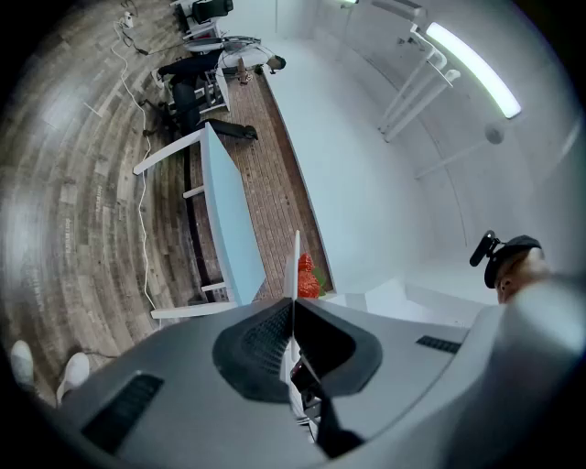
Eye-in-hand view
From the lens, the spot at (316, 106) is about 1.48 meters away.
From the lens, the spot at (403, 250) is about 1.43 meters away.
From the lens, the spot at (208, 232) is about 1.41 meters away.
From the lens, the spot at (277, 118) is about 1.58 meters away.
